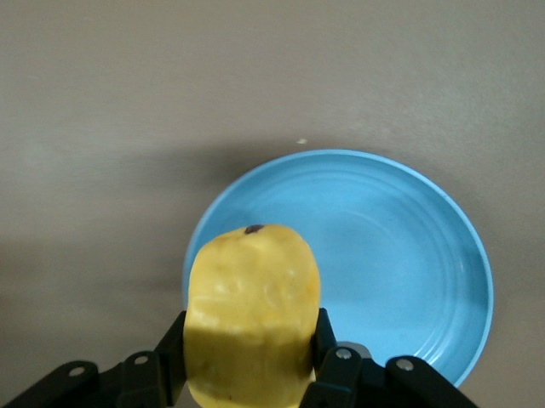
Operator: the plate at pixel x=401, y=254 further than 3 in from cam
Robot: Yes
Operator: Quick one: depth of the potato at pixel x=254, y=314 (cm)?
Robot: About 11.9 cm
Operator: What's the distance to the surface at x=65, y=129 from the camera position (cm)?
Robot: About 24.9 cm
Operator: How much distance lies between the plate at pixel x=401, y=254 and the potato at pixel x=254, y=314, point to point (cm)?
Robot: About 13.4 cm
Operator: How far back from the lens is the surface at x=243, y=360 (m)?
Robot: About 0.119 m
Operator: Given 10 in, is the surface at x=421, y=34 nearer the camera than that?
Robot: Yes
